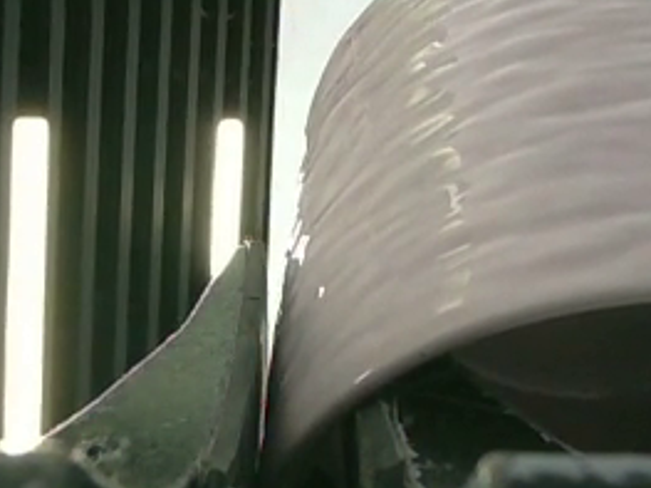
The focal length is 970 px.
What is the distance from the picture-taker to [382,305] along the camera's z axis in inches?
3.82

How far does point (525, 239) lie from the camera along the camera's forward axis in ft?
0.301

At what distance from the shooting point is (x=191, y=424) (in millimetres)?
84

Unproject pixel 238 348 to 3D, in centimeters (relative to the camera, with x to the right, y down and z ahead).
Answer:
(-0.9, 1.1, 10.3)

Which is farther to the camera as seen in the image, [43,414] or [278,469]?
[43,414]

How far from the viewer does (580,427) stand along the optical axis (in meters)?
0.167

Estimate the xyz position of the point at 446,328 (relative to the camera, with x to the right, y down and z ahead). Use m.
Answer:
(0.011, 0.008, 0.090)

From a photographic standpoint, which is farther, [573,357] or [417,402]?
[573,357]

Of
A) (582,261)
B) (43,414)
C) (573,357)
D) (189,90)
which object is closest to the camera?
(582,261)

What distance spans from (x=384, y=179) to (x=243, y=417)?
33 millimetres

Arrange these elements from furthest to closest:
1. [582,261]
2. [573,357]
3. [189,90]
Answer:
1. [189,90]
2. [573,357]
3. [582,261]

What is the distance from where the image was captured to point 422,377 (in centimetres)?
9.5

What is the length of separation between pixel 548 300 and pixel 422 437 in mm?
17

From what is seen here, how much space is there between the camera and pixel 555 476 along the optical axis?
0.120 feet

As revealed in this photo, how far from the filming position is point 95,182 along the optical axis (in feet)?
8.087

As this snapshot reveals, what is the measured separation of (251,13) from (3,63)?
42.53 inches

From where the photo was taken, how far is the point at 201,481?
6.6 centimetres

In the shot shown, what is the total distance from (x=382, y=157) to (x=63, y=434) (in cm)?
4.9

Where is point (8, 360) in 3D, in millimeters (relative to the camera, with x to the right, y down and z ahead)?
(-739, 268, 2271)

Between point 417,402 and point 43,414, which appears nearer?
point 417,402

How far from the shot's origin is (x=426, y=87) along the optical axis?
0.114m

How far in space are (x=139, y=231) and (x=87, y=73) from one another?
488 mm
